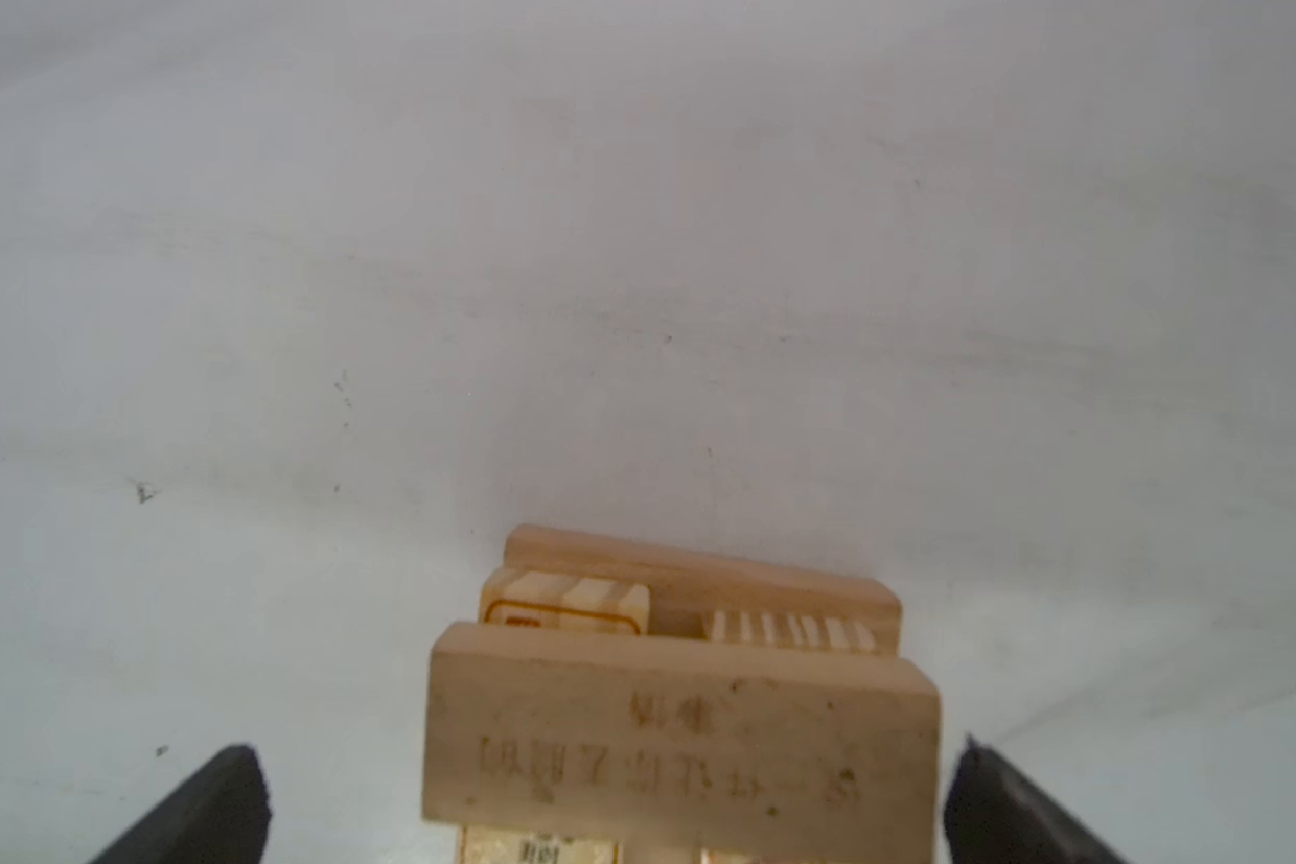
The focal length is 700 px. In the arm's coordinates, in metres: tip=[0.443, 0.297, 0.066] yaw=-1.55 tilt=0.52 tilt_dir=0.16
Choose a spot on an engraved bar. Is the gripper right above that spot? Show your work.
Engraved bar: pixel (683, 748)
Spot straight below the gripper: (600, 757)
Gap right in the picture ≈ 0.012 m
Gap up in the picture ≈ 0.002 m
Picture right, in the arm's axes = (cos(yaw), sin(yaw)) = (cos(-1.55), sin(-1.55)) = (0.021, -1.000)
Picture up, in the arm's axes = (-sin(yaw), cos(yaw)) = (1.000, 0.021)
Move = gap right × picture right + gap up × picture up = 0.012 × (0.021, -1.000) + 0.002 × (1.000, 0.021) = (0.002, -0.012) m
Target = tip + move = (0.443, 0.297) + (0.002, -0.012) = (0.445, 0.285) m
Distance to move = √(0.002² + (-0.012)²) = 0.012 m
Lined up (within 0.02 m)? 0.012 < 0.02, so yes
